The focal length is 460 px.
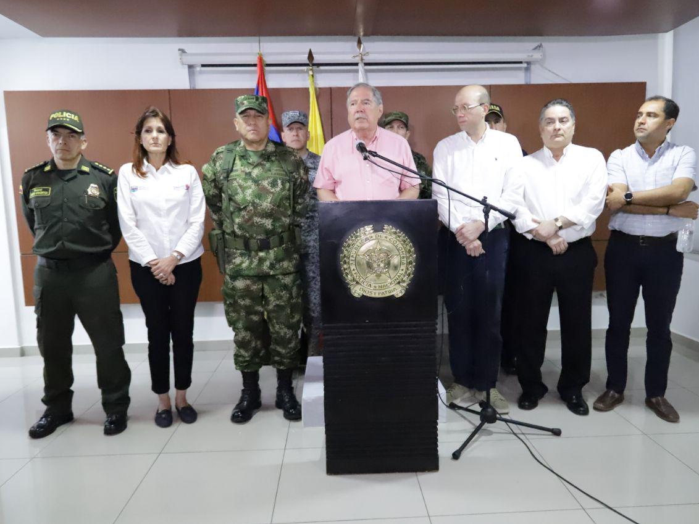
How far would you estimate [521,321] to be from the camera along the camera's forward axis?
2.82m

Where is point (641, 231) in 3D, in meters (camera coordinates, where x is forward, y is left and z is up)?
(2.62, -1.66, 0.17)

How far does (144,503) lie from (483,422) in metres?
1.66

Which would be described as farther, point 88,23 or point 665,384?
point 88,23

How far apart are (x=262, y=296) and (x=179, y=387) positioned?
0.77 meters

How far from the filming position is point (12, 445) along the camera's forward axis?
256 centimetres

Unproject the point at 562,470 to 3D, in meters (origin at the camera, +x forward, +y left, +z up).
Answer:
(2.15, -0.99, -0.97)

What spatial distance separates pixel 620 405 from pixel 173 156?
3053 mm

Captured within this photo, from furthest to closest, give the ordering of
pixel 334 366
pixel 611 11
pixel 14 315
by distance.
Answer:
pixel 14 315 > pixel 611 11 > pixel 334 366

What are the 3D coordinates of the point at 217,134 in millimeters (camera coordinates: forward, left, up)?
(3814, 1082, 1045)

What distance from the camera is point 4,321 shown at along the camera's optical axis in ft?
13.4

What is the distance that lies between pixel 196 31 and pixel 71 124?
1.63 m

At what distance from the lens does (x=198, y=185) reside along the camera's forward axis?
8.91ft

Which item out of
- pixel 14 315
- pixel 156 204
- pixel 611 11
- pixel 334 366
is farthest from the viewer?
pixel 14 315

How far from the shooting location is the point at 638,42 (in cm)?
401

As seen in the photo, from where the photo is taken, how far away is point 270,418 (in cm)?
280

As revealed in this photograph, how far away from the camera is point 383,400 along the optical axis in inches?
82.2

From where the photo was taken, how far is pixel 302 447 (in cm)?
244

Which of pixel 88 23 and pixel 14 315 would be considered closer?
pixel 88 23

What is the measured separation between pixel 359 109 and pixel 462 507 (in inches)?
73.4

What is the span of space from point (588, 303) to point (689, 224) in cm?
68

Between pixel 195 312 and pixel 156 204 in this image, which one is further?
pixel 195 312

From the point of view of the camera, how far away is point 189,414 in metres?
2.79
